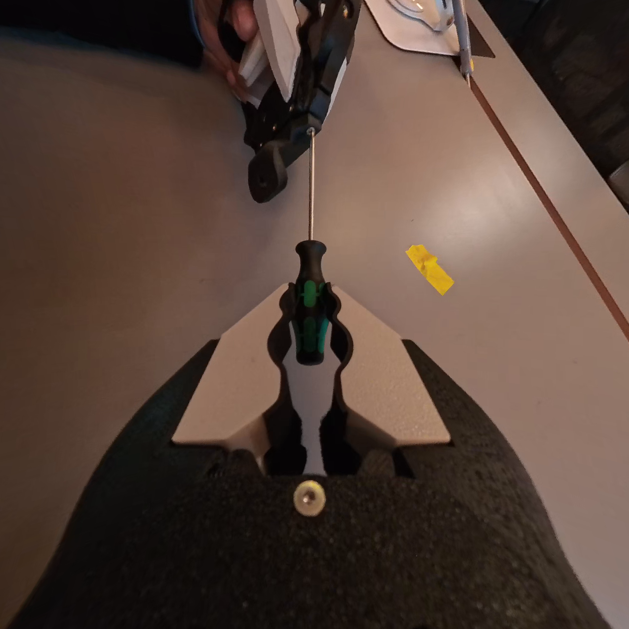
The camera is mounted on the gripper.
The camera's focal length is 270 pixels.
Euclidean the screwdriver at pixel (310, 307)–the point at (75, 100)	28.8 centimetres
camera-to-screwdriver at pixel (310, 307) distance	13.8 centimetres
depth reading for the point at (602, 330)	31.2 centimetres
closest between the point at (499, 162) and the point at (75, 100)	the point at (75, 100)
